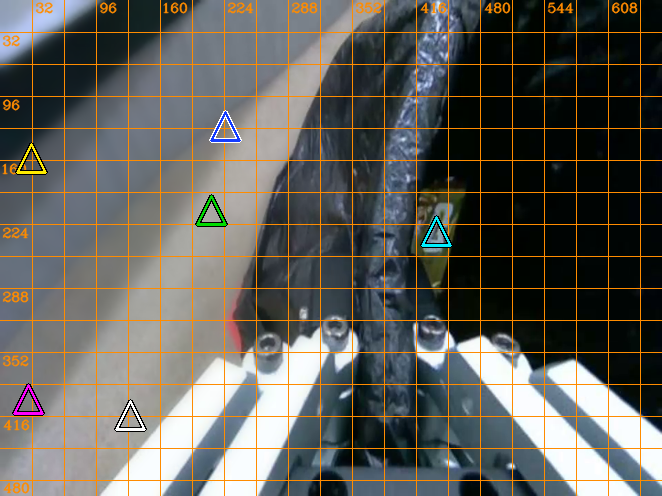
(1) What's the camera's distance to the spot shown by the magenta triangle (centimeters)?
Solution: about 41.5 centimetres
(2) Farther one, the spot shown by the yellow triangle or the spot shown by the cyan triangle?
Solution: the spot shown by the yellow triangle
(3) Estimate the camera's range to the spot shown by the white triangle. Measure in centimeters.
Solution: about 41.5 centimetres
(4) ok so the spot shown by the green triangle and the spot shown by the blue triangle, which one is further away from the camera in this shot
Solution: the spot shown by the blue triangle
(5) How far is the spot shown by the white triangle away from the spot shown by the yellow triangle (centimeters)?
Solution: about 26.6 centimetres
